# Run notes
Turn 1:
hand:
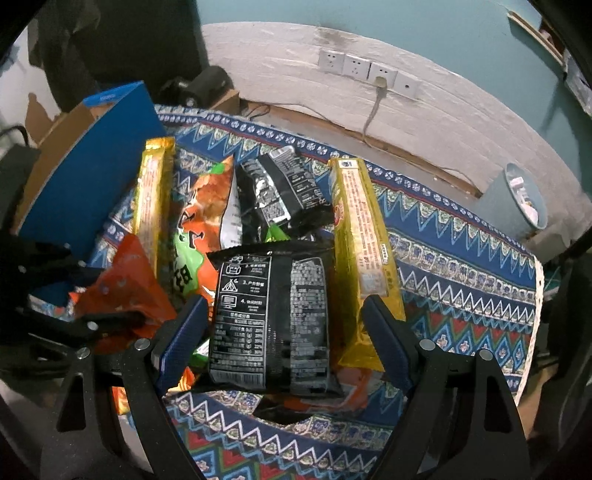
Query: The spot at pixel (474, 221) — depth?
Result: Approximately 21.9 centimeters.
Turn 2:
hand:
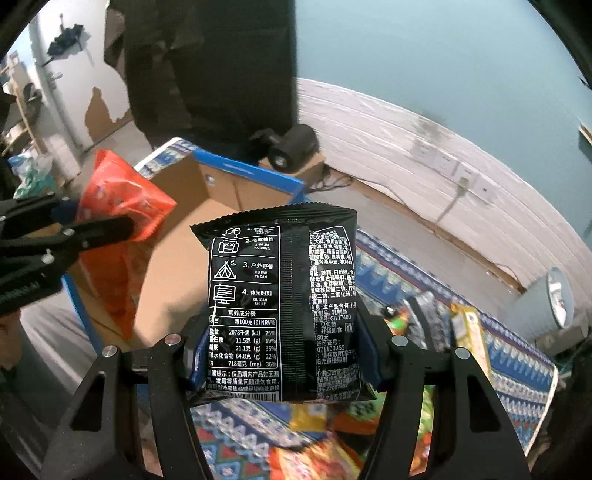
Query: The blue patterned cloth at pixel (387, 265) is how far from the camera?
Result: Approximately 31.0 centimeters.
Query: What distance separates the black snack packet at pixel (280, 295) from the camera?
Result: Approximately 9.0 centimeters.
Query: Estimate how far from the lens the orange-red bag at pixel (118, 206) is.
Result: Approximately 11.6 centimeters.
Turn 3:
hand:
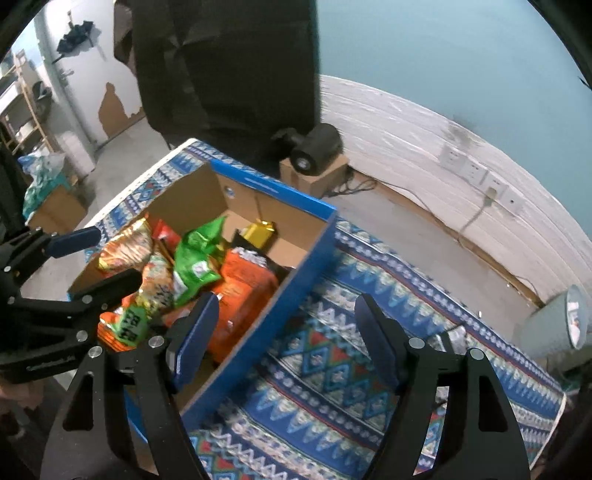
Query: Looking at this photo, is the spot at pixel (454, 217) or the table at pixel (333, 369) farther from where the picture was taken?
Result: The spot at pixel (454, 217).
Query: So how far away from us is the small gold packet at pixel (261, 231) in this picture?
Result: Approximately 32.9 centimeters.
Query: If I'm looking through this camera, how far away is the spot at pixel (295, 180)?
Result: Approximately 84.7 centimeters.
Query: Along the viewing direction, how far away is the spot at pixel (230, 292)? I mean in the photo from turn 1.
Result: Approximately 12.9 centimeters.
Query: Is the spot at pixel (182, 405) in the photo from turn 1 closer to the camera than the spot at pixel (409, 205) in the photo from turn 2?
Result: Yes.
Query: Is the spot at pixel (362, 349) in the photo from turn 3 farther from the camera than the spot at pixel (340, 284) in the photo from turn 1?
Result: Yes.
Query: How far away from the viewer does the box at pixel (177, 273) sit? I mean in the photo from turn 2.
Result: Approximately 33.2 centimeters.
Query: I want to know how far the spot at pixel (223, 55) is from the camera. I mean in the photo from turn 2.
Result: Approximately 47.9 centimeters.
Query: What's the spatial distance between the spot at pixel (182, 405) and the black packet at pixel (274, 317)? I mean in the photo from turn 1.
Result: Approximately 15.0 centimeters.
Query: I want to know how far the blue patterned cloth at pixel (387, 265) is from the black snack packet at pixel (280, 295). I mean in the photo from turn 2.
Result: Approximately 26.7 centimeters.
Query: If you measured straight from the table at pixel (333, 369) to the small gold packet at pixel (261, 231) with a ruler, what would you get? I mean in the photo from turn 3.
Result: Approximately 21.2 centimeters.
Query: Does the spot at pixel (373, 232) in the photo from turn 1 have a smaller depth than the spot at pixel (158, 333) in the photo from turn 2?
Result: Yes.
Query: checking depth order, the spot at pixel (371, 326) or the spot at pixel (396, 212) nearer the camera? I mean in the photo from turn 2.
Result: The spot at pixel (371, 326).
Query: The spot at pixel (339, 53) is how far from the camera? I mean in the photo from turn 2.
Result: Approximately 57.1 centimeters.
